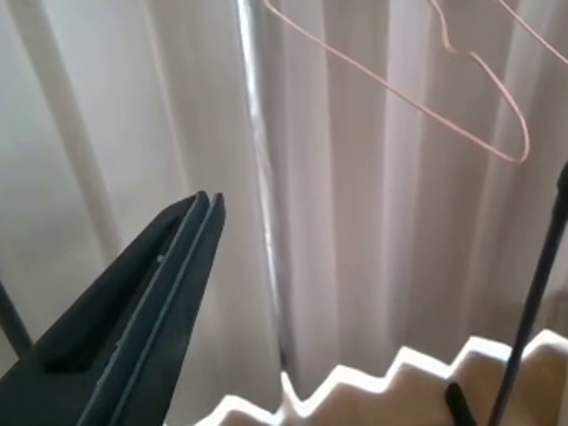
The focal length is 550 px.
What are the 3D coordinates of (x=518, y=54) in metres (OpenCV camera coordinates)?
(0.370, -0.252, 0.828)

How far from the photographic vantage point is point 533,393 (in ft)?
4.37

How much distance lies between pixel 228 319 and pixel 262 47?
0.58 metres

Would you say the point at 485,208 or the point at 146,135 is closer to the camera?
the point at 146,135

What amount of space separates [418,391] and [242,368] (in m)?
0.47

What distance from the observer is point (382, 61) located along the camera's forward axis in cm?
82.0

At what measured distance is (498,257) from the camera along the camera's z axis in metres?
1.23

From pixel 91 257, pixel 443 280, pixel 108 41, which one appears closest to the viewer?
pixel 108 41

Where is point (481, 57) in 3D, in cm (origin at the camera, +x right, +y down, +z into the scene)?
(31.9, -25.2, 85.5)

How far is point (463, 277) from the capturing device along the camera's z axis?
116.4 cm

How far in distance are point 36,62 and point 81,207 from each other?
0.809ft

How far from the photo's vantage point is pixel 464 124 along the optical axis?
0.94 m

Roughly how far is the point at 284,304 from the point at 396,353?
0.42 meters

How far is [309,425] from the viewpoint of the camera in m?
1.34

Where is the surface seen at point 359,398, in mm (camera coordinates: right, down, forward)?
(194, 472, 1377)

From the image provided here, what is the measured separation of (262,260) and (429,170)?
361 mm

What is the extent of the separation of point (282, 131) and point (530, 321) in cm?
51.7

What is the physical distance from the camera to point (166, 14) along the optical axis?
0.77 m

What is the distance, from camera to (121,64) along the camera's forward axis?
31.64 inches

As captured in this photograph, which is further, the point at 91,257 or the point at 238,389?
the point at 238,389

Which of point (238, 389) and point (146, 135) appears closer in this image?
point (146, 135)

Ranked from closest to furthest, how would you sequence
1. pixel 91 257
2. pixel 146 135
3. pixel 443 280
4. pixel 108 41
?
pixel 108 41
pixel 146 135
pixel 91 257
pixel 443 280

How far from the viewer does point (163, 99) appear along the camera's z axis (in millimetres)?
857
